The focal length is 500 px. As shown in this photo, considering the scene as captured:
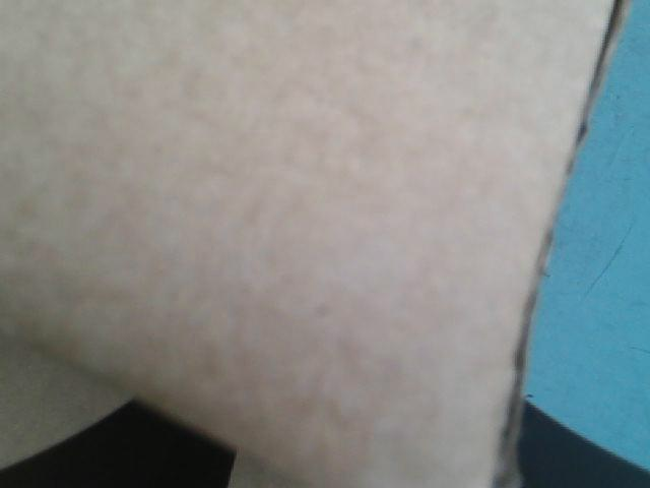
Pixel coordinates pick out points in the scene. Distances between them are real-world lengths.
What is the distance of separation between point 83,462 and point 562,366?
0.216m

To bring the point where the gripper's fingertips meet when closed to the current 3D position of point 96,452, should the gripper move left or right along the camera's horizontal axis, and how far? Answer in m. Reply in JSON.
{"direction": "left", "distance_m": 0.031}

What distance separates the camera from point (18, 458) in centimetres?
22.2

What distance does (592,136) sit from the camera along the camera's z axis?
255mm

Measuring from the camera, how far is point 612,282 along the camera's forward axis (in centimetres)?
23.6

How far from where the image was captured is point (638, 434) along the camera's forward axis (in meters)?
0.219

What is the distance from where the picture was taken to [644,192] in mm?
247

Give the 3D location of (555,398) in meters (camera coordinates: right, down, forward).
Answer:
(0.102, 0.079, 0.224)

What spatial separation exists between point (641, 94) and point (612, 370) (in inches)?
5.54

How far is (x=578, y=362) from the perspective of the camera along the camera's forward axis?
0.746 feet

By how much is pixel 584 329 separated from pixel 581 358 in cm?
1.3

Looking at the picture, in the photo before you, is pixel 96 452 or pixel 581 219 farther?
pixel 581 219

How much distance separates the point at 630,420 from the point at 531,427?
18.2cm

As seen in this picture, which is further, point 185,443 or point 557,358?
point 557,358

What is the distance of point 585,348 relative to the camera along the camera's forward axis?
22.9 centimetres

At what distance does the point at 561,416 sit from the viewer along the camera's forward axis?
0.732 feet

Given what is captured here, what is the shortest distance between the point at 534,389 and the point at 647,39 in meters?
0.194

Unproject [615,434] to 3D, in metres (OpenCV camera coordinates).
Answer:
(0.127, 0.093, 0.219)

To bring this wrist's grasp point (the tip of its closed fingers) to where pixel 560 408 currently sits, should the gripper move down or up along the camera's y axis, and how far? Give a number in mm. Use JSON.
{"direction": "down", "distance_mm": 51}

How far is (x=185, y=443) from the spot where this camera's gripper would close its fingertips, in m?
0.055

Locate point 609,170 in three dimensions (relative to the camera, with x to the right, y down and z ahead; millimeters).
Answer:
(141, -25, 251)

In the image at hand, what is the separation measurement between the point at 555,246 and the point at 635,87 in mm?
98

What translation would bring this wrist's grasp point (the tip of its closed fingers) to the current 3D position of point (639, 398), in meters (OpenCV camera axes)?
(0.138, 0.046, 0.100)

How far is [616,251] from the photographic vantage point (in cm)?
24.0

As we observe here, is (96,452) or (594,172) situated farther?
(594,172)
